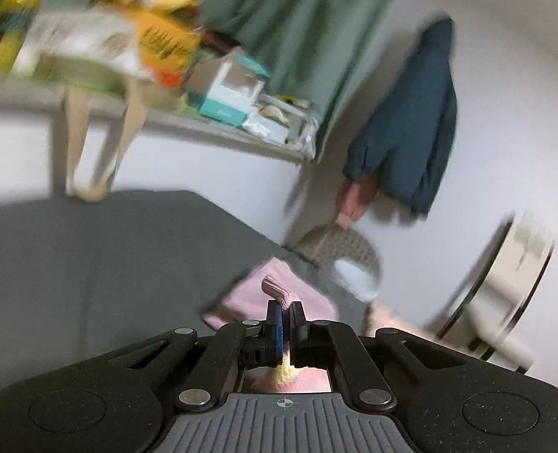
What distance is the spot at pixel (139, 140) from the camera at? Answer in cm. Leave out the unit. 47.3
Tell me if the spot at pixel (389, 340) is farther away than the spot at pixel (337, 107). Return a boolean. False
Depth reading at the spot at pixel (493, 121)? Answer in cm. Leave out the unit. 123.8
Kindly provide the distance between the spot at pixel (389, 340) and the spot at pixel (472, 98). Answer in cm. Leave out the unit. 167.7
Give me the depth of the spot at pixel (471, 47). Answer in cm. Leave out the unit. 119.2
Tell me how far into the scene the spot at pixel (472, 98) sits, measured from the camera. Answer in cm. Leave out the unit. 125.5
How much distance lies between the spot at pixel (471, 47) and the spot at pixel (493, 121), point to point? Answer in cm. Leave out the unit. 42.7
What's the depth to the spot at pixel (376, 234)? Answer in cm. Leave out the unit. 157.1
